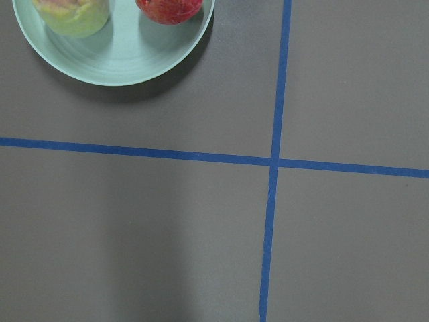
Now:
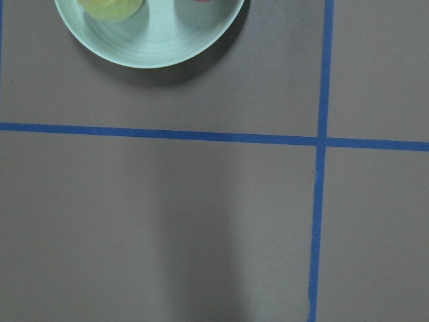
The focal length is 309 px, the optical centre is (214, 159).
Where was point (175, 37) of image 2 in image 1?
[138, 57]
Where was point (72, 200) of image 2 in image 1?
[25, 215]
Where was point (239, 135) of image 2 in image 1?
[198, 154]
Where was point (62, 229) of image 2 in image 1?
[12, 244]
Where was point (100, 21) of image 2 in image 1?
[62, 35]
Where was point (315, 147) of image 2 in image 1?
[268, 167]
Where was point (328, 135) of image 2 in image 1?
[280, 157]
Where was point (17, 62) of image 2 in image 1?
out of view
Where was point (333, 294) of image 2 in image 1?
[282, 306]
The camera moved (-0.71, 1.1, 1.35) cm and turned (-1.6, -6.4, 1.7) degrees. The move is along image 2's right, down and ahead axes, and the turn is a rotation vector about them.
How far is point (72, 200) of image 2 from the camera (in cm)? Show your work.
Match in image 1: (25, 215)
Lens distortion: small
Without the rotation = (25, 215) rotated by (1.6, 6.4, -1.7) degrees = (72, 208)
Shift in y = 208 - 200 = 8 px, too small to triangulate
Estimated depth ~ 38.7 cm
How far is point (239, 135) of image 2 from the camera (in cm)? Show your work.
Match in image 1: (198, 154)
Lens distortion: small
Without the rotation = (198, 154) rotated by (1.6, 6.4, -1.7) degrees = (232, 145)
Shift in y = 145 - 135 = 10 px
Pixels from centre = 145 - 159 = -14 px
Depth = (focal length * move down - pixels from centre * move ahead) / shift = (309 * 1.1 - (-14) * 1.35) / 10 = (339.9 - (-18.9)) / 10 = 358.8 / 10 = 35.9 cm
